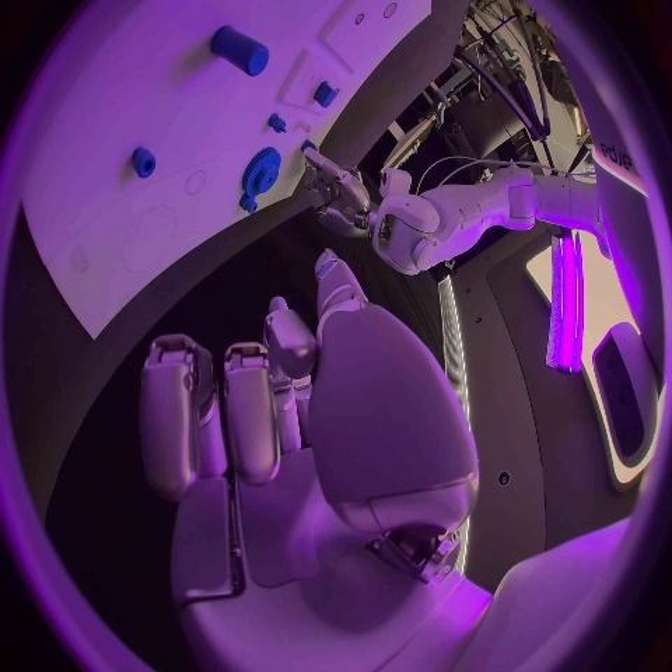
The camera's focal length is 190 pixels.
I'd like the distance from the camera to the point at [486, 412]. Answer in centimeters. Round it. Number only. 117
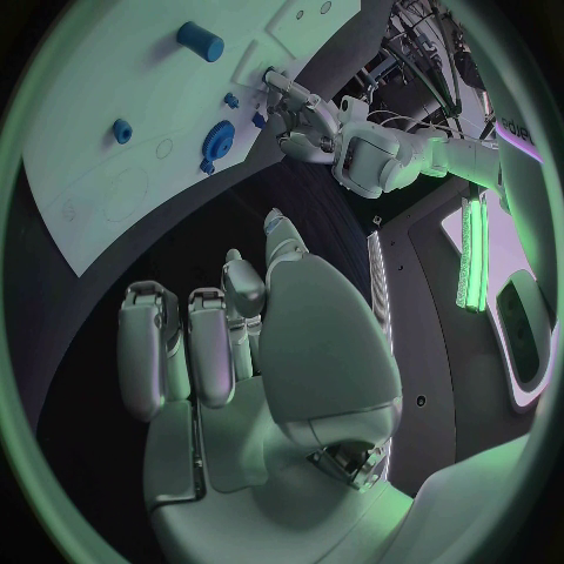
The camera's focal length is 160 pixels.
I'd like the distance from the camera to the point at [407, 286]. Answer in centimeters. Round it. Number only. 153
